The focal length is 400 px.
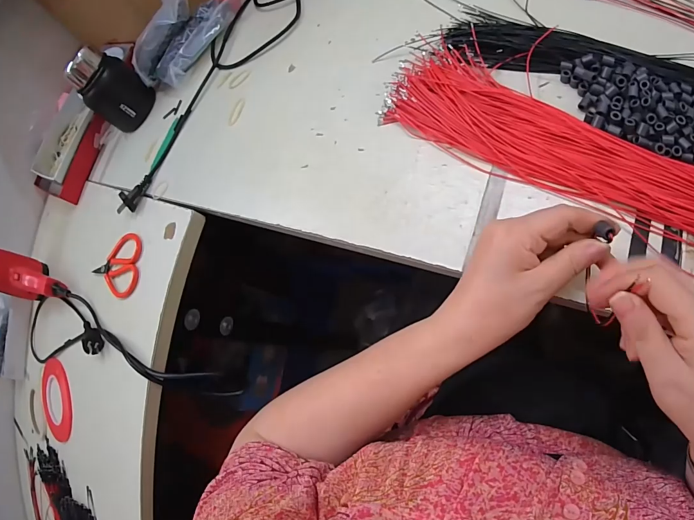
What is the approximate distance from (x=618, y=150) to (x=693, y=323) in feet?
0.605

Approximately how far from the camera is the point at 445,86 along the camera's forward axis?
0.342 meters

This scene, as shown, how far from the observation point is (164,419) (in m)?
0.786

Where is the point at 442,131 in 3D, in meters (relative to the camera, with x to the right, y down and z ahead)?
(0.081, -0.117, 0.337)

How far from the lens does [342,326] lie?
1.049 metres

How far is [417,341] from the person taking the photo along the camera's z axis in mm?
274

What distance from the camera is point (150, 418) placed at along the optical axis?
0.432m

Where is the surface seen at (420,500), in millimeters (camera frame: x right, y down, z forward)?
(35, 147, 207)

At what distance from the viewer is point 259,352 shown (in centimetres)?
89.3

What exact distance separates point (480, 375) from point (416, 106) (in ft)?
0.888

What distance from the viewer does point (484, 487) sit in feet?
0.668

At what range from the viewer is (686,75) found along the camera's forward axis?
0.822ft

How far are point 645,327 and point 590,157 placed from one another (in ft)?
0.563

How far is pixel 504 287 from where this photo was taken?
0.232 m

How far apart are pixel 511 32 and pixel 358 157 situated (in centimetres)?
19.8

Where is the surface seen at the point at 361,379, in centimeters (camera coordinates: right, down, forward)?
(0.8, 8.9, 28.9)

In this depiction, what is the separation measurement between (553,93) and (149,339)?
20.50 inches

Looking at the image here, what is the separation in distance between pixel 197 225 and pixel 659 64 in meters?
0.542
